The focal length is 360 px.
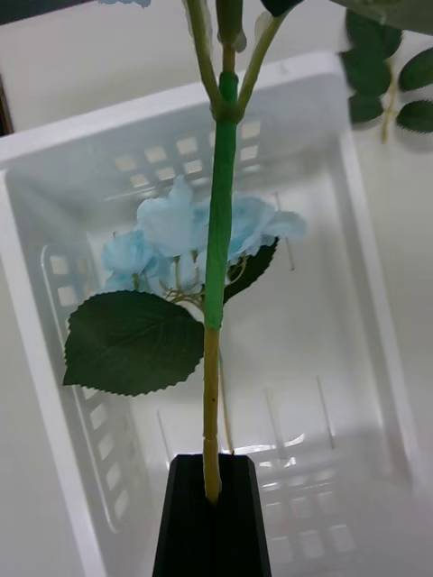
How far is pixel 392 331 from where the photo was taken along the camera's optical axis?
0.305 m

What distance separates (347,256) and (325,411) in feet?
0.490

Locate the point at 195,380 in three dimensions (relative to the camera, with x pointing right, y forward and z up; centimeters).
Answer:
(-1.8, 34.0, -8.8)

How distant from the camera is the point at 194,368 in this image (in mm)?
237

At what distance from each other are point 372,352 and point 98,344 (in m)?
0.245

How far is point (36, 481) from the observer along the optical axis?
0.365 metres

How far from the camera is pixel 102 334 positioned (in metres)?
0.232

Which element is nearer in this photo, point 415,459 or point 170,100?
point 170,100

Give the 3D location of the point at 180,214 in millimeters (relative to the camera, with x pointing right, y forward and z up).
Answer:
(-24, 253, 53)

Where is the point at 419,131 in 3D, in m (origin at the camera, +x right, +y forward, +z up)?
(0.185, 0.315, 0.142)

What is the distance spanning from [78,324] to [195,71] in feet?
0.871

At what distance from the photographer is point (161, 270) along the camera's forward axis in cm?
27.3

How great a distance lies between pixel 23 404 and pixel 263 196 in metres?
0.320

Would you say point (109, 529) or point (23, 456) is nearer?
point (109, 529)

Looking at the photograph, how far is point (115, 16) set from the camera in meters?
0.341

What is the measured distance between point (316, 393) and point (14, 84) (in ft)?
1.390

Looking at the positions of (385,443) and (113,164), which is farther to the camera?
(385,443)

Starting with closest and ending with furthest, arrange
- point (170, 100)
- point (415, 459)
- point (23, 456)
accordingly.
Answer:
point (170, 100) → point (415, 459) → point (23, 456)

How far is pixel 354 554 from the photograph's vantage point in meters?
0.266

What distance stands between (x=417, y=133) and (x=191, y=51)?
22.9 centimetres

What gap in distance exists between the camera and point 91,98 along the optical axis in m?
0.345

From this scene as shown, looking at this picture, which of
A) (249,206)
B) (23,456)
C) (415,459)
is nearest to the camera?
(249,206)

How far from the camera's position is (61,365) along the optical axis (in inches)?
9.96
